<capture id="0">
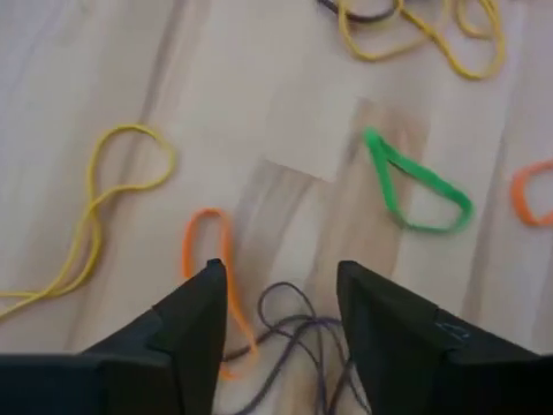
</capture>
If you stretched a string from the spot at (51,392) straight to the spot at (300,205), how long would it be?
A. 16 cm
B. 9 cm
A
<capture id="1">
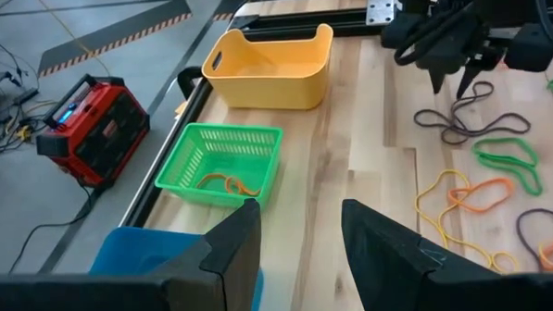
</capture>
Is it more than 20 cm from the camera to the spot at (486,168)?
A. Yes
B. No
A
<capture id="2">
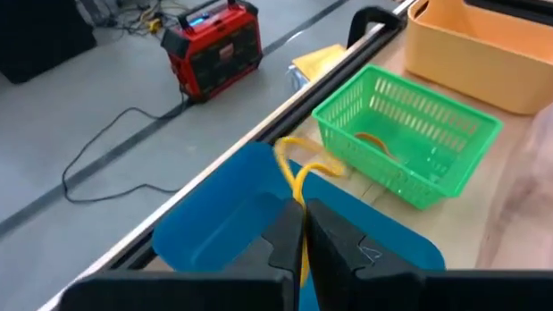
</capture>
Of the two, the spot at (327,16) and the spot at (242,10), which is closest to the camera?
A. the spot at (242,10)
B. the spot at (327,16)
A
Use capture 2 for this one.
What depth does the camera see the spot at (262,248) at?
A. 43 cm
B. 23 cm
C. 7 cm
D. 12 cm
C
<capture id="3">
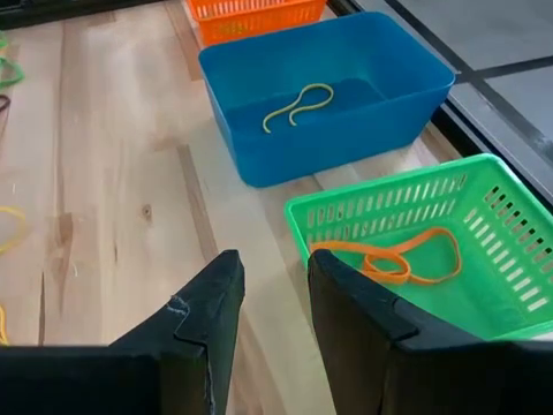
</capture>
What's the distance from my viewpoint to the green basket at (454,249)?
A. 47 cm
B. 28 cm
B
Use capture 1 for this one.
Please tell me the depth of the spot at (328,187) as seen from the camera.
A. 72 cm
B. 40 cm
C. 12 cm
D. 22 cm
B
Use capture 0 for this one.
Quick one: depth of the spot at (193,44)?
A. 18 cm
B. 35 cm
A
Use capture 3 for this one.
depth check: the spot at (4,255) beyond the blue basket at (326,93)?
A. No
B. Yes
A
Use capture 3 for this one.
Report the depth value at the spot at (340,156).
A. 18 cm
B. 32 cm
B
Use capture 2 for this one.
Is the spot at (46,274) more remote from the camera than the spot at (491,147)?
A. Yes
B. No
A
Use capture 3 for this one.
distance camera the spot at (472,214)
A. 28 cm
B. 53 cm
A
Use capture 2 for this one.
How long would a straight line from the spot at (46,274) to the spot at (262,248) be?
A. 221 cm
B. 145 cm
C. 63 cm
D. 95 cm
B
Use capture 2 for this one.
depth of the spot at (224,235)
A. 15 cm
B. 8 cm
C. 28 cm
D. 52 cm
C
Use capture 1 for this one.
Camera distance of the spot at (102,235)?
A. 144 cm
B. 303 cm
A
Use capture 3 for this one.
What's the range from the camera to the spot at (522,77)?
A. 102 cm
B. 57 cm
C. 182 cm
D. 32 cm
C
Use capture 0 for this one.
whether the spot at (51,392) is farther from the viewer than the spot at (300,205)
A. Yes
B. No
B
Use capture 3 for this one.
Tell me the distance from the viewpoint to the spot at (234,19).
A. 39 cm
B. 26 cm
A
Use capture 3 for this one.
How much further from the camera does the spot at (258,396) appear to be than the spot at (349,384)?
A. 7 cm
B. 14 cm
B
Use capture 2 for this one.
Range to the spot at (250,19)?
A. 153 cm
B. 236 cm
A
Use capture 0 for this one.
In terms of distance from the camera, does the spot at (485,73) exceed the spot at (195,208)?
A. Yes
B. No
A
